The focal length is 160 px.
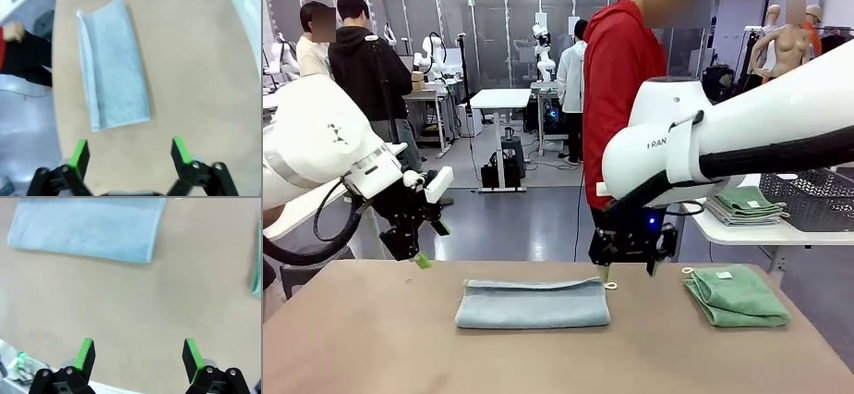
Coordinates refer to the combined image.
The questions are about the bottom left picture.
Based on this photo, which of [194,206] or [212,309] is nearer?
[194,206]

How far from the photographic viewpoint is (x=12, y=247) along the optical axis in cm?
30.9

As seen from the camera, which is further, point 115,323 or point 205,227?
point 115,323

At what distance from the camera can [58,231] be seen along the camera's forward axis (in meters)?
0.288

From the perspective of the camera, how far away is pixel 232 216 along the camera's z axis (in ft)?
0.792

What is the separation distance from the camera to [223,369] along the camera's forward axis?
334mm

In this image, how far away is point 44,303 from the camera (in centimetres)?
34.0

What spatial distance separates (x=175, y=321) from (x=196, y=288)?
0.260 feet

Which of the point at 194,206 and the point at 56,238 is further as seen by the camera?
the point at 56,238

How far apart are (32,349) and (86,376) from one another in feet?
1.318

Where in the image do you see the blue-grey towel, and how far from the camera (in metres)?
(87, 227), 0.281 metres

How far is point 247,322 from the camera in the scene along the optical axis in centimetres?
29.3

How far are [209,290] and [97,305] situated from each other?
231 mm

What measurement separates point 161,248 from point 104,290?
13.5cm

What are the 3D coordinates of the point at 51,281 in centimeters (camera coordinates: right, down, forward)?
(-17.6, -3.2, 32.1)

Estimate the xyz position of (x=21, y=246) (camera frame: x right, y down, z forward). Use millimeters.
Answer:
(-262, -120, 304)

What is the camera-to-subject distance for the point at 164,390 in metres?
0.373

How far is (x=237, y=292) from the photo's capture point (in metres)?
0.280
